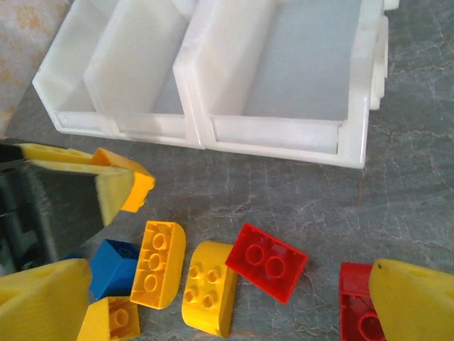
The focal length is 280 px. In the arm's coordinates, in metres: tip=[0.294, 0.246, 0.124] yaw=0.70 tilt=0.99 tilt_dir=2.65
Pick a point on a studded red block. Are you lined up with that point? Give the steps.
Studded red block: pixel (264, 259)
Spot straight below the gripper: (313, 283)
Gap right in the image ≈ -0.025 m
Gap up in the image ≈ 0.014 m
Image right, in the arm's axes = (cos(yaw), sin(yaw)) = (cos(0.70), sin(0.70)) = (0.765, 0.644)
Image up, in the arm's axes = (-sin(yaw), cos(yaw)) = (-0.644, 0.765)
Move = gap right × image right + gap up × image up = -0.025 × (0.765, 0.644) + 0.014 × (-0.644, 0.765) = (-0.028, -0.005) m
Target = tip + move = (0.294, 0.246) + (-0.028, -0.005) = (0.266, 0.241) m
Distance to move = √((-0.028)² + (-0.005)²) = 0.028 m
Lined up (within 0.02 m)? 0.028 ≥ 0.02, so no
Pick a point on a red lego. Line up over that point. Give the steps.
Red lego: pixel (360, 325)
Spot straight below the gripper: (313, 283)
Gap right in the image ≈ 0.027 m
Gap up in the image ≈ -0.021 m
Image right, in the arm's axes = (cos(yaw), sin(yaw)) = (cos(0.70), sin(0.70)) = (0.765, 0.644)
Image up, in the arm's axes = (-sin(yaw), cos(yaw)) = (-0.644, 0.765)
Move = gap right × image right + gap up × image up = 0.027 × (0.765, 0.644) + (-0.021) × (-0.644, 0.765) = (0.034, 0.001) m
Target = tip + move = (0.294, 0.246) + (0.034, 0.001) = (0.328, 0.247) m
Distance to move = √(0.034² + 0.001²) = 0.034 m
Lined up already (within 0.02 m)? 0.034 ≥ 0.02, so no
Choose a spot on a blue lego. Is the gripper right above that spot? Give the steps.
Blue lego: pixel (114, 262)
Spot straight below the gripper: (313, 283)
Gap right in the image ≈ -0.151 m
Gap up in the image ≈ 0.019 m
Image right, in the arm's axes = (cos(yaw), sin(yaw)) = (cos(0.70), sin(0.70)) = (0.765, 0.644)
Image up, in the arm's axes = (-sin(yaw), cos(yaw)) = (-0.644, 0.765)
Move = gap right × image right + gap up × image up = -0.151 × (0.765, 0.644) + 0.019 × (-0.644, 0.765) = (-0.128, -0.083) m
Target = tip + move = (0.294, 0.246) + (-0.128, -0.083) = (0.166, 0.163) m
Distance to move = √((-0.128)² + (-0.083)²) = 0.153 m
Lined up (within 0.02 m)? 0.153 ≥ 0.02, so no
